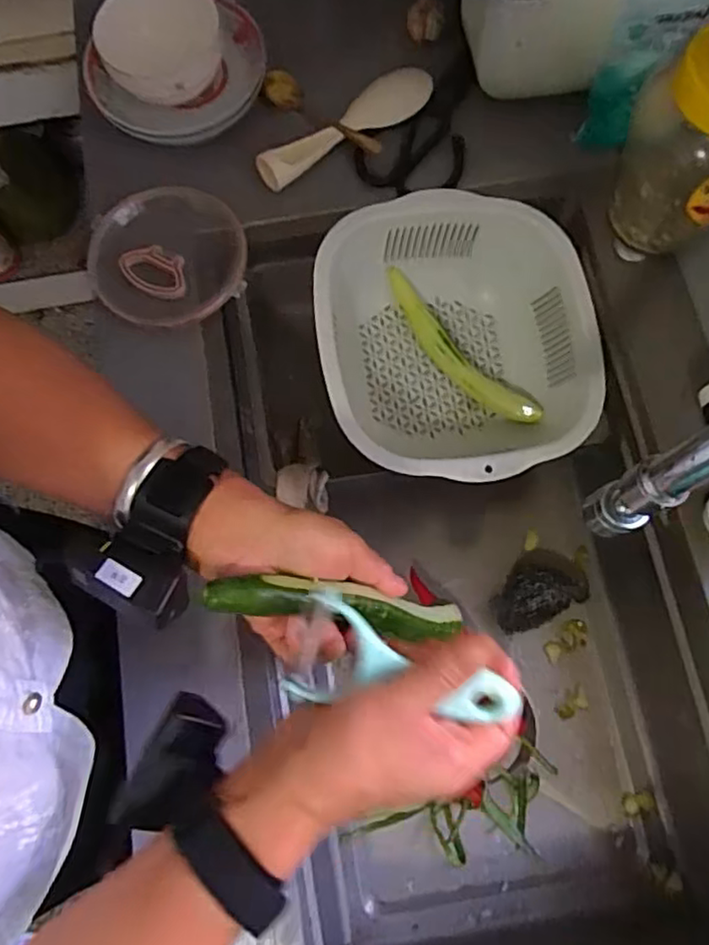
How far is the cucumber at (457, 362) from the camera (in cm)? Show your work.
Edge pixels: (387, 275), (539, 422)
Actual size across the view ≈ 21.7 cm
Size in the image = √((539 − 387)² + (422 − 275)²) = 211 px
Focal length ≈ 640 px
Depth = focal length × actual size / size in the image = 640 × 21.7 / 211 = 65.8 cm
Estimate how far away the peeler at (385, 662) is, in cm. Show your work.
Edge pixels: (311, 593), (520, 716)
Actual size across the view ≈ 13.2 cm
Size in the image = √((520 − 311)² + (716 − 593)²) = 243 px
Depth = focal length × actual size / size in the image = 640 × 13.2 / 243 = 34.8 cm
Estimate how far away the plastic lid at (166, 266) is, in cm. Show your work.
Edge pixels: (86, 256), (248, 255)
Actual size across the view ≈ 14.9 cm
Size in the image = √((248 − 86)² + (256 − 255)²) = 162 px
Depth = focal length × actual size / size in the image = 640 × 14.9 / 162 = 58.9 cm
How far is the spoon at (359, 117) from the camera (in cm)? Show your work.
Edge pixels: (259, 176), (431, 76)
Actual size across the view ≈ 19.3 cm
Size in the image = √((431 − 259)² + (176 − 76)²) = 199 px
Depth = focal length × actual size / size in the image = 640 × 19.3 / 199 = 62.1 cm
